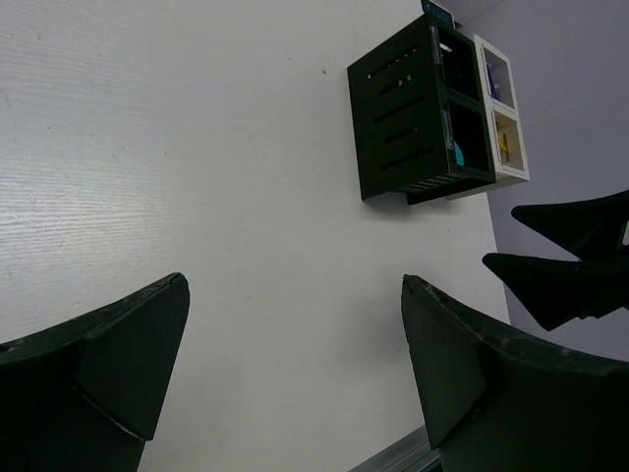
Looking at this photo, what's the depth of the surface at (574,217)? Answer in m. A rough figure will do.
about 0.36 m
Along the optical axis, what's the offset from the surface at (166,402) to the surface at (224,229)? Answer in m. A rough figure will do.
about 0.06 m
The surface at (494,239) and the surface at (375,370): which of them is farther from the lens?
the surface at (494,239)
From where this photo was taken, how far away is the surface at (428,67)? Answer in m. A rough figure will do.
about 0.43 m
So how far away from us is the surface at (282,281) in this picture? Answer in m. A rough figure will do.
about 0.41 m
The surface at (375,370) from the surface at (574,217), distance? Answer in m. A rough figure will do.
about 0.27 m
